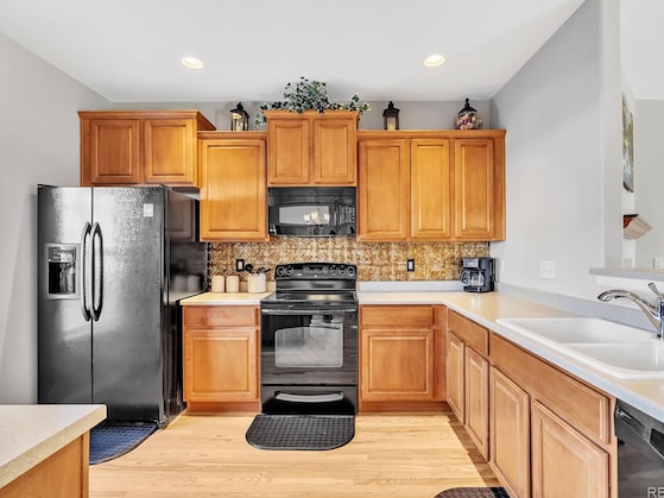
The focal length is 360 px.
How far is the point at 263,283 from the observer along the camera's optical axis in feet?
10.4

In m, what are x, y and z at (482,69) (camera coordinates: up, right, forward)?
(1.35, 1.14, 2.67)

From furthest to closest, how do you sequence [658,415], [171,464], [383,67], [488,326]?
[383,67], [171,464], [488,326], [658,415]

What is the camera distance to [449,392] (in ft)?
8.42

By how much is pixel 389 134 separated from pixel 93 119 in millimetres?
2421

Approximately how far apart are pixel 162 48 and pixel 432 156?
213cm

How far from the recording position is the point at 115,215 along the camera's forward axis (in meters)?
2.58

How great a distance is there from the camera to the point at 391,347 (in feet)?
8.84

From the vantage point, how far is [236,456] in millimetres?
2241

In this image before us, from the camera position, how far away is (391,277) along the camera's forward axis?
3.30 m

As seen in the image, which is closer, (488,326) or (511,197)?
(488,326)

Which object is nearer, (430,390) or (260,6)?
(260,6)

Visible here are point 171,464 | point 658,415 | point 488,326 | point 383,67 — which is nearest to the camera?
point 658,415

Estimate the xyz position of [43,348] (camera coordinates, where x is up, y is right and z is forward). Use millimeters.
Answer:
(-689, -1989, 2561)

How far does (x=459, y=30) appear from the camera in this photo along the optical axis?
219 cm

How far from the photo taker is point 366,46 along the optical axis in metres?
2.39

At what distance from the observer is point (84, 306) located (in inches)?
100

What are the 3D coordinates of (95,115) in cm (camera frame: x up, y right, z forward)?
(108, -191, 299)

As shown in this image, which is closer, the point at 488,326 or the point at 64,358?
the point at 488,326

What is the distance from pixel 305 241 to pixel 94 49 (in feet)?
6.71

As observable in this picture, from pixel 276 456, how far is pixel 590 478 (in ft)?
5.58

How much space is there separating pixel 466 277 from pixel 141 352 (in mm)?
2610

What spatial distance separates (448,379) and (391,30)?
2.37m
